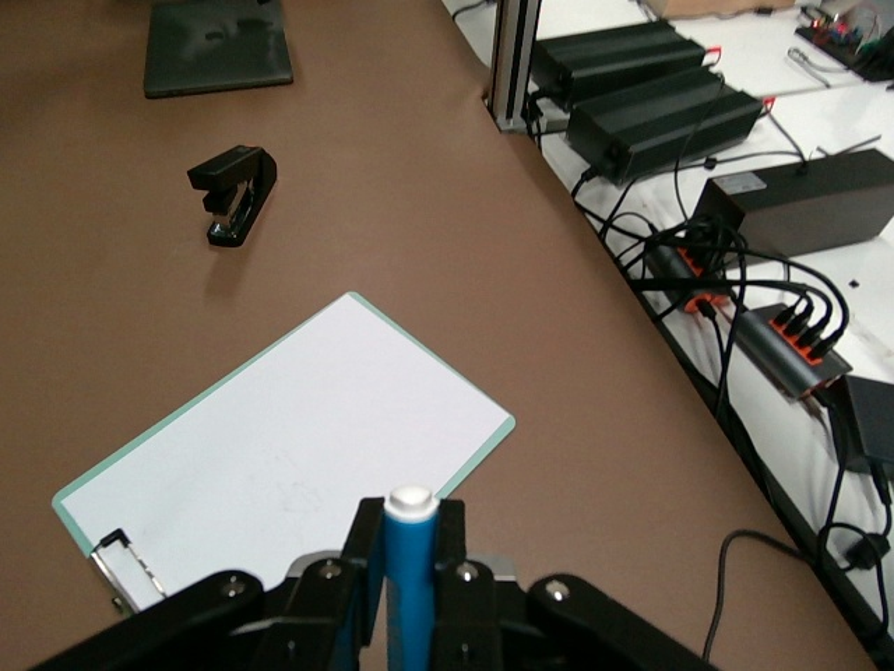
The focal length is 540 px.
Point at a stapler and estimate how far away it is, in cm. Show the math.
Location: (238, 178)
Opposite edges: (225, 151), (250, 228)
Apparent size = √((250 - 225)² + (228 - 151)²) = 81 px
Real size ≈ 8.5 cm
Distance from the camera = focal length · real size / apparent size = 540 · 8.5 / 81 = 56.7 cm
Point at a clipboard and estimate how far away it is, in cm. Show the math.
Location: (249, 481)
Opposite edges: (114, 588), (442, 362)
Apparent size = √((442 - 114)² + (588 - 362)²) = 398 px
Real size ≈ 30.4 cm
Distance from the camera = focal length · real size / apparent size = 540 · 30.4 / 398 = 41.2 cm
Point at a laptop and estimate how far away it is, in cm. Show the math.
Location: (210, 45)
Opposite edges: (147, 52), (284, 37)
Apparent size = √((284 - 147)² + (52 - 37)²) = 138 px
Real size ≈ 21.2 cm
Distance from the camera = focal length · real size / apparent size = 540 · 21.2 / 138 = 83.0 cm
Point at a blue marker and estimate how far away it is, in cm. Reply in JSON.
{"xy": [411, 506], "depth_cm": 14.7}
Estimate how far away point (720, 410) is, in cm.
49.5
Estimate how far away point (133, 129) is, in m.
0.726
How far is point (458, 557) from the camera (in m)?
0.126
